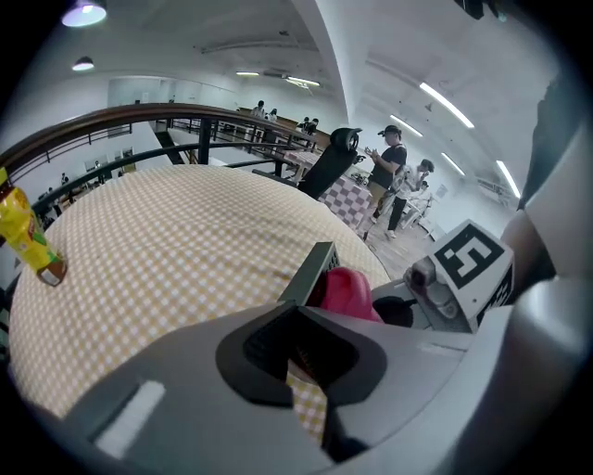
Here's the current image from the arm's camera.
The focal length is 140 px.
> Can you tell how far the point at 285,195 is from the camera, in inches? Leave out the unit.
20.7
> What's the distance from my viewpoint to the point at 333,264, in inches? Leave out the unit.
7.4
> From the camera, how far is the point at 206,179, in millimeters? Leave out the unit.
418
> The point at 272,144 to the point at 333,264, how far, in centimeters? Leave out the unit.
163.7
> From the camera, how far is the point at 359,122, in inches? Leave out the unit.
189.9
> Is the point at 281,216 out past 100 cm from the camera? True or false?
false
